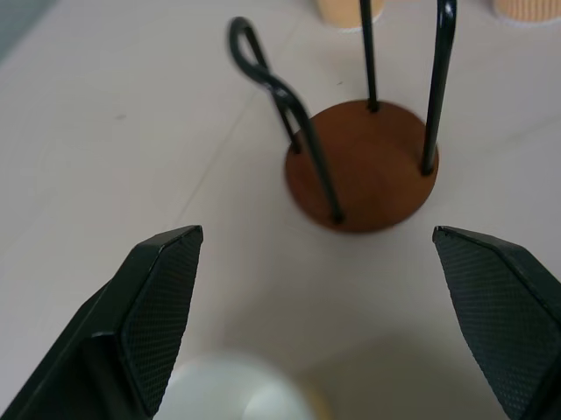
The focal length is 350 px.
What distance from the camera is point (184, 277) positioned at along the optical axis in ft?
0.29

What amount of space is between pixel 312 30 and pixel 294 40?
0.064 feet

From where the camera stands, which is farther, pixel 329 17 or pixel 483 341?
pixel 329 17

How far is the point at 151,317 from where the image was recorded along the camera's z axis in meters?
0.07

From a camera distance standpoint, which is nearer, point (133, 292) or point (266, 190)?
point (133, 292)

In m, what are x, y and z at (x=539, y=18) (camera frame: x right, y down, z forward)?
(0.191, -0.143, 0.252)

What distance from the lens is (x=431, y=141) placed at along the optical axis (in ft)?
0.66

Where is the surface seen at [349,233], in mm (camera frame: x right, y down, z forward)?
(45, 14, 229)

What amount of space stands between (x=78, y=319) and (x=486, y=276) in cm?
8.5

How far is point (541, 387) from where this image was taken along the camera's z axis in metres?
0.06

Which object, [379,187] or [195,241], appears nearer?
[195,241]

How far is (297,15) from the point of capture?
338mm

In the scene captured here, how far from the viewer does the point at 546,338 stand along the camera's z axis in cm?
6.1

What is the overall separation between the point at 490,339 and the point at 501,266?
0.02 m

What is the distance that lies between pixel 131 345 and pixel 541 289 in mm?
76

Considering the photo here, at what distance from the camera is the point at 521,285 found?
2.61 inches

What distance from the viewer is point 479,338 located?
80 mm
